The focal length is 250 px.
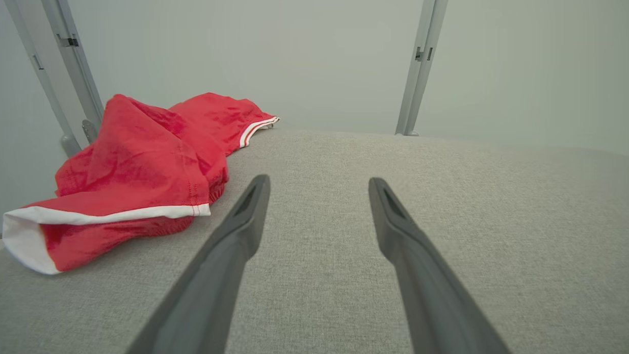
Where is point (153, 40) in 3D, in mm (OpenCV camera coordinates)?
(-437, -370, 648)

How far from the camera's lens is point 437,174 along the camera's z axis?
1.127 ft

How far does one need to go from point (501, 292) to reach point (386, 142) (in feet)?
0.941

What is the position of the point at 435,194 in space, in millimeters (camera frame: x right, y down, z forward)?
(147, 21, 305)

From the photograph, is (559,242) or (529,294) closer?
(529,294)

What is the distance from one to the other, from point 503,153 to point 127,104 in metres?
0.550

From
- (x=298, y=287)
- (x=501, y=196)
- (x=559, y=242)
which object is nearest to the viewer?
(x=298, y=287)

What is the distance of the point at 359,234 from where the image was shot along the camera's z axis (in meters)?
0.249

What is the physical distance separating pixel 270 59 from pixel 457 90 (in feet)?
1.816

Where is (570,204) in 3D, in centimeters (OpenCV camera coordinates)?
(31.9, 3.5, 30.2)

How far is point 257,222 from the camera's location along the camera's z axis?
0.275 feet

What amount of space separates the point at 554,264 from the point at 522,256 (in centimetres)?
2.9

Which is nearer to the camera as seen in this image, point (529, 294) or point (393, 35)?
point (529, 294)

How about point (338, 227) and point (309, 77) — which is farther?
point (309, 77)

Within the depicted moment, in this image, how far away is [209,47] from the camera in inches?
25.97

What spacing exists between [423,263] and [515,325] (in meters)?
0.195

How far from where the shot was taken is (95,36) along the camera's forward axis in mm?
636

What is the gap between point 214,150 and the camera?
0.297 m

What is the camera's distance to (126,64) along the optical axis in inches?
26.70

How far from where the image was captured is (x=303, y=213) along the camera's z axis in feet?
0.889

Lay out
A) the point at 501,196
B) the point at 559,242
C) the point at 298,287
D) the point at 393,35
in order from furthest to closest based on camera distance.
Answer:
the point at 393,35 > the point at 501,196 > the point at 559,242 > the point at 298,287

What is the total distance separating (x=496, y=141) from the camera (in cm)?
82.6

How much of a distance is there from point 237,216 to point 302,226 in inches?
7.05
